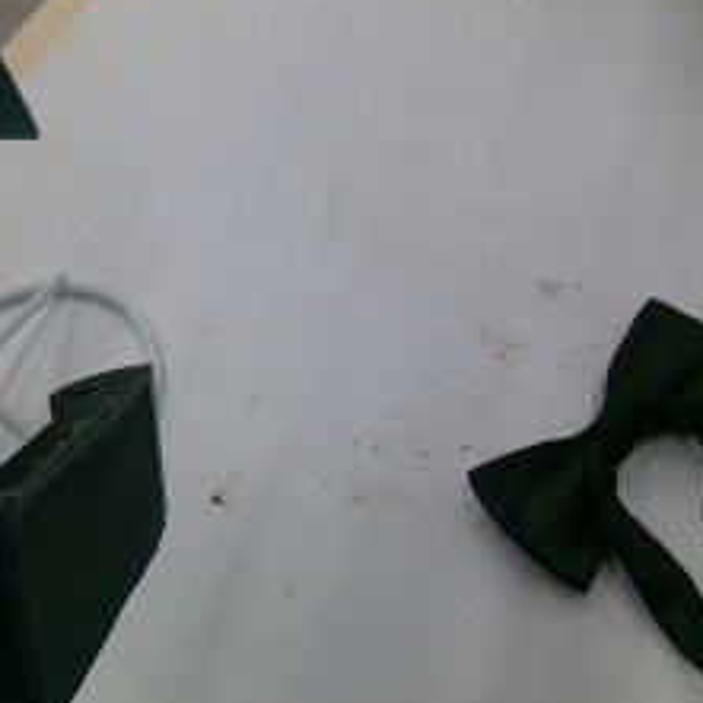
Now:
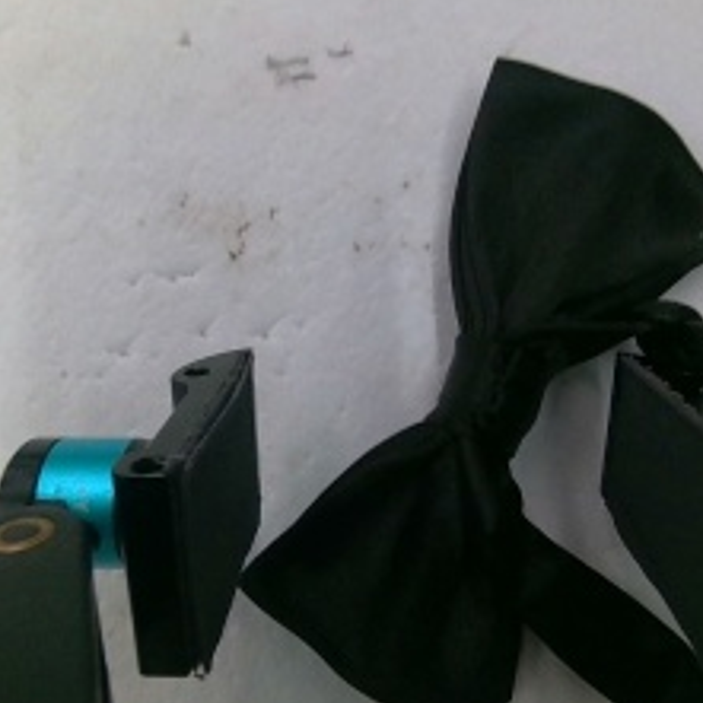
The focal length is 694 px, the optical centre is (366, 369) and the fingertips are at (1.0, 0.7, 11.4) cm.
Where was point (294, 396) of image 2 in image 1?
[511, 424]
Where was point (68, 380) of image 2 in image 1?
[403, 389]
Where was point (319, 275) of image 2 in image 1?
[540, 374]
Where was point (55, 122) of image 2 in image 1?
[432, 284]
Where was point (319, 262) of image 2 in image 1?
[541, 369]
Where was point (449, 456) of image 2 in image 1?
[583, 450]
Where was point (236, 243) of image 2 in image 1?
[503, 351]
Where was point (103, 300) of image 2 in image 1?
[431, 360]
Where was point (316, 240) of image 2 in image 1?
[542, 359]
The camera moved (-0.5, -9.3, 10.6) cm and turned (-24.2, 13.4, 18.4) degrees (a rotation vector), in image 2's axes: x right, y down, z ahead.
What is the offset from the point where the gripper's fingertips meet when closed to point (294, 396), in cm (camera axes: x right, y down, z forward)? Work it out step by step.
Match in image 1: (511, 424)
Lens distortion: small
With the camera's turn undone = (511, 424) rotated by (24.2, -13.4, -18.4) degrees = (312, 101)
Shift in y = 101 − 396 = -295 px
Pixels from centre = 101 − 369 = -268 px
Depth = (focal length × move down − pixels from centre × move ahead) / shift = (694 × (-9.3) − (-268) × 10.6) / (-295) = (-6454.2 − (-2840.8)) / (-295) = -3613.4 / (-295) = 12.2 cm
Right of the camera = (x − centre x) × depth / focal length = (294 − 366) × 12.2 / 694 = -1.3 cm
Down from the camera = (y − centre y) × depth / focal length = (396 − 369) × 12.2 / 694 = 0.5 cm
Offset = (right, down, depth) − fingertips = (-1.3, 0.5, 12.2) − (1.0, 0.7, 11.4) = (-2.3, -0.2, 0.8) cm
Between the fingers? maybe
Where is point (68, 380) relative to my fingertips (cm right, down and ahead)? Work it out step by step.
Match in image 1: (403, 389)
Lens distortion: small
With the camera's turn undone = (403, 389) rotated by (24.2, -13.4, -18.4) degrees = (190, 96)
Shift in y = 96 − 380 = -284 px
Pixels from centre = 96 − 369 = -273 px
Depth = (focal length × move down − pixels from centre × move ahead) / shift = (694 × (-9.3) − (-273) × 10.6) / (-284) = (-6454.2 − (-2893.8)) / (-284) = -3560.4 / (-284) = 12.5 cm
Right of the camera = (x − centre x) × depth / focal length = (68 − 366) × 12.5 / 694 = -5.4 cm
Down from the camera = (y − centre y) × depth / focal length = (380 − 369) × 12.5 / 694 = 0.2 cm
Offset = (right, down, depth) − fingertips = (-5.4, 0.2, 12.5) − (1.0, 0.7, 11.4) = (-6.4, -0.5, 1.1) cm
Between the fingers? no
